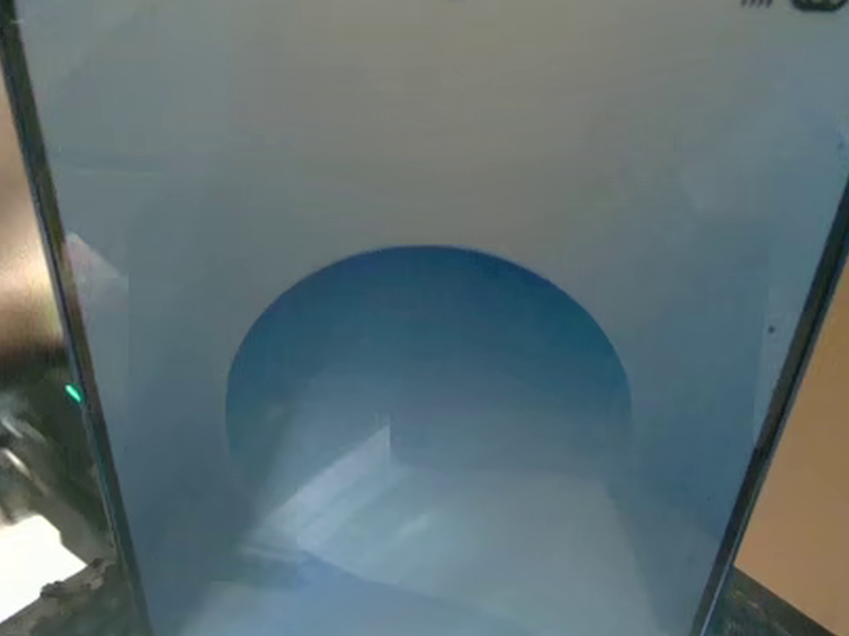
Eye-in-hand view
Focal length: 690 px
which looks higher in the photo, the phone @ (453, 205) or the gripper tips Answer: the phone @ (453, 205)
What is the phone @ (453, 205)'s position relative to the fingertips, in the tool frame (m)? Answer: right by 0.003 m; up by 0.057 m; back by 0.007 m
